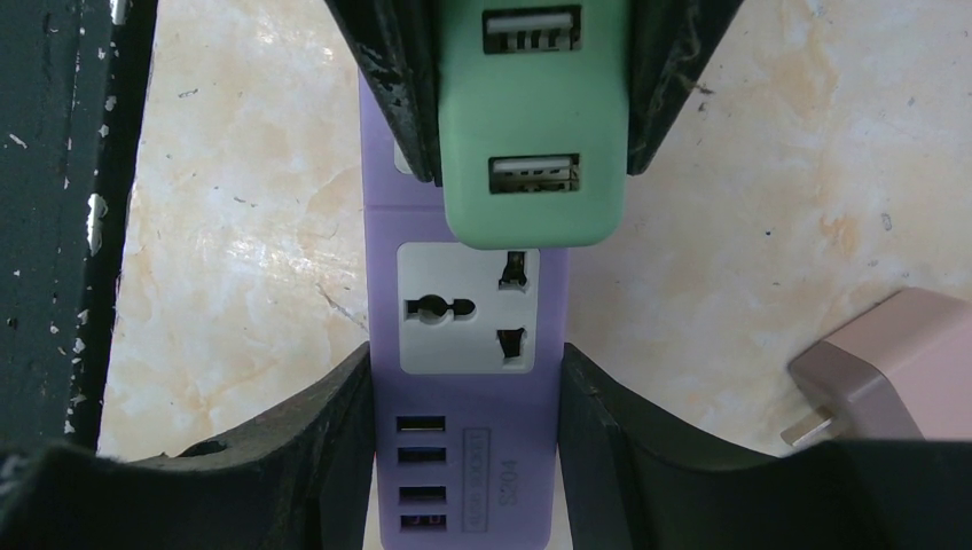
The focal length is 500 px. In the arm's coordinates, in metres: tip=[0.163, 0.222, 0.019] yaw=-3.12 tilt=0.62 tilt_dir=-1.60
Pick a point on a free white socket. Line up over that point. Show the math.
Free white socket: pixel (464, 307)
Going straight down, the gripper lands at: (473, 346)
Error right in the image ≈ -0.004 m
Error up in the image ≈ 0.020 m
Image right, in the arm's axes = (cos(yaw), sin(yaw)) = (cos(-3.12), sin(-3.12)) = (-1.000, -0.022)
Image up, in the arm's axes = (-sin(yaw), cos(yaw)) = (0.022, -1.000)
Move = error right × image right + error up × image up = -0.004 × (-1.000, -0.022) + 0.020 × (0.022, -1.000) = (0.004, -0.020) m
New position = tip + move = (0.163, 0.222) + (0.004, -0.020) = (0.167, 0.202) m
Length of the move = √(0.004² + (-0.020)²) = 0.02040 m
Lined up already (within 0.02 m)? 0.02040 ≥ 0.02, so no
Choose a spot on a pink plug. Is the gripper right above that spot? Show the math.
Pink plug: pixel (895, 367)
Going straight down, the gripper lands at: (473, 346)
Error right in the image ≈ 0.115 m
Error up in the image ≈ 0.001 m
Image right, in the arm's axes = (cos(yaw), sin(yaw)) = (cos(-3.12), sin(-3.12)) = (-1.000, -0.022)
Image up, in the arm's axes = (-sin(yaw), cos(yaw)) = (0.022, -1.000)
Move = error right × image right + error up × image up = 0.115 × (-1.000, -0.022) + 0.001 × (0.022, -1.000) = (-0.115, -0.004) m
New position = tip + move = (0.163, 0.222) + (-0.115, -0.004) = (0.048, 0.218) m
Length of the move = √((-0.115)² + (-0.004)²) = 0.115 m
Lined up (within 0.02 m)? 0.115 ≥ 0.02, so no
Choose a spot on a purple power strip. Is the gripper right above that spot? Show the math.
Purple power strip: pixel (468, 504)
Going straight down, the gripper lands at: (473, 346)
Error right in the image ≈ -0.002 m
Error up in the image ≈ -0.034 m
Image right, in the arm's axes = (cos(yaw), sin(yaw)) = (cos(-3.12), sin(-3.12)) = (-1.000, -0.022)
Image up, in the arm's axes = (-sin(yaw), cos(yaw)) = (0.022, -1.000)
Move = error right × image right + error up × image up = -0.002 × (-1.000, -0.022) + (-0.034) × (0.022, -1.000) = (0.001, 0.034) m
New position = tip + move = (0.163, 0.222) + (0.001, 0.034) = (0.164, 0.256) m
Length of the move = √(0.001² + 0.034²) = 0.034 m
Lined up (within 0.02 m)? 0.034 ≥ 0.02, so no
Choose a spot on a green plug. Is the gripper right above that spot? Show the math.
Green plug: pixel (533, 125)
Going straight down, the gripper lands at: (473, 346)
Error right in the image ≈ 0.005 m
Error up in the image ≈ 0.060 m
Image right, in the arm's axes = (cos(yaw), sin(yaw)) = (cos(-3.12), sin(-3.12)) = (-1.000, -0.022)
Image up, in the arm's axes = (-sin(yaw), cos(yaw)) = (0.022, -1.000)
Move = error right × image right + error up × image up = 0.005 × (-1.000, -0.022) + 0.060 × (0.022, -1.000) = (-0.004, -0.060) m
New position = tip + move = (0.163, 0.222) + (-0.004, -0.060) = (0.159, 0.162) m
Length of the move = √((-0.004)² + (-0.060)²) = 0.060 m
Lined up (within 0.02 m)? 0.060 ≥ 0.02, so no
